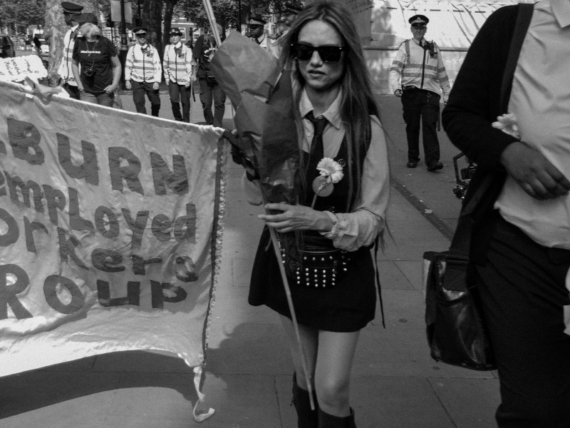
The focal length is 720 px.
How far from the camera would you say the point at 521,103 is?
6.93 feet

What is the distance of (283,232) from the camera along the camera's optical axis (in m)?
2.39

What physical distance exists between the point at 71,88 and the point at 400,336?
26.1 ft

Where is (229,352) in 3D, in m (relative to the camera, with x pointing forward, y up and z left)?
(4.07, -0.79, 0.31)

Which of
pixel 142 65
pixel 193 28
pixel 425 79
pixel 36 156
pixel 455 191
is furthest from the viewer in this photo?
pixel 193 28

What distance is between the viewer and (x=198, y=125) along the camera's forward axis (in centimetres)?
303

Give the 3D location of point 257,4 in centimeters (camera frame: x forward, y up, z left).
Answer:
(4850, 1417, 186)

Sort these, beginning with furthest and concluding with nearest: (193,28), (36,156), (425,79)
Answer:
(193,28), (425,79), (36,156)

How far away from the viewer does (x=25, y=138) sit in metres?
3.01

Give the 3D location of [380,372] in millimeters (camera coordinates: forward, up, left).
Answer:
(3886, -854, -511)

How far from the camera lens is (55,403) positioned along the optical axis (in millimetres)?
3432

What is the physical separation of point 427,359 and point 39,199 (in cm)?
230

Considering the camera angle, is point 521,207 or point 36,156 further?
point 36,156

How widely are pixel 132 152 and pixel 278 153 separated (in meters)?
1.00

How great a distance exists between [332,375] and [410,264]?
135 inches

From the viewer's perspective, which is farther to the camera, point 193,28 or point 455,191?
point 193,28

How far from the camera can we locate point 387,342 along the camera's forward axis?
14.0ft

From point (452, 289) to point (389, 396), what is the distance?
1.48 m

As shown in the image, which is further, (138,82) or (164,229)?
(138,82)

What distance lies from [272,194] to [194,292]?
1.04m

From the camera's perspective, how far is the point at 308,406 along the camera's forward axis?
271cm

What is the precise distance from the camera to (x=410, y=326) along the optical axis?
14.8 ft

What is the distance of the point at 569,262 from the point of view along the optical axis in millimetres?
2063
